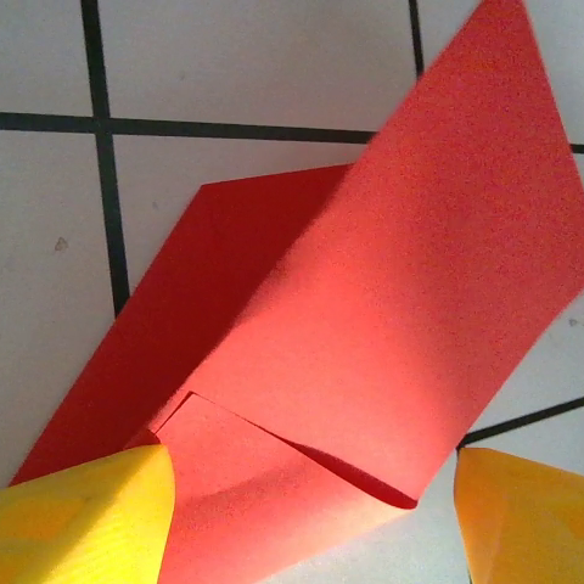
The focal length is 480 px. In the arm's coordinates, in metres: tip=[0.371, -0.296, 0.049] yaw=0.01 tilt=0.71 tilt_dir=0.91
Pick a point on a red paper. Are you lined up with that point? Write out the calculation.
Red paper: pixel (305, 374)
Going straight down, the gripper lands at: (260, 442)
Error right in the picture ≈ 0.011 m
Error up in the picture ≈ 0.016 m
Picture right, in the arm's axes = (cos(yaw), sin(yaw)) = (cos(0.01), sin(0.01)) = (1.000, 0.010)
Picture up, in the arm's axes = (-sin(yaw), cos(yaw)) = (-0.010, 1.000)
Move = error right * picture right + error up * picture up = 0.011 * (1.000, 0.010) + 0.016 * (-0.010, 1.000) = (0.011, 0.016) m
New position = tip + move = (0.371, -0.296) + (0.011, 0.016) = (0.382, -0.280) m
Distance to move = sqrt(0.011^2 + 0.016^2) = 0.019 m
Lined up (within 0.02 m)? 0.019 < 0.02, so yes
